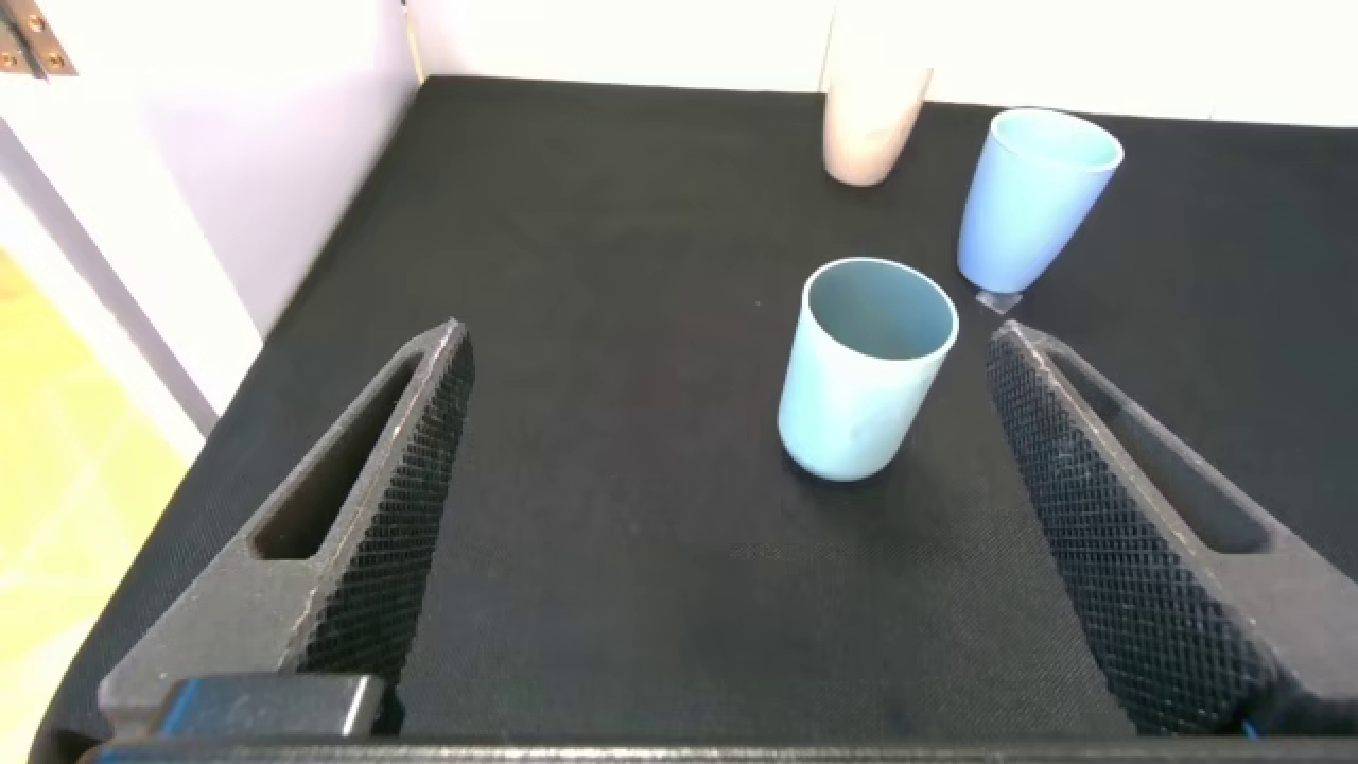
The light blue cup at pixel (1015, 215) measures 2.7 in across.
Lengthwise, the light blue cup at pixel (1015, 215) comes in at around 4.6 in.
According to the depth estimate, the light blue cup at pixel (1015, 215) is 16.7 in from the camera.
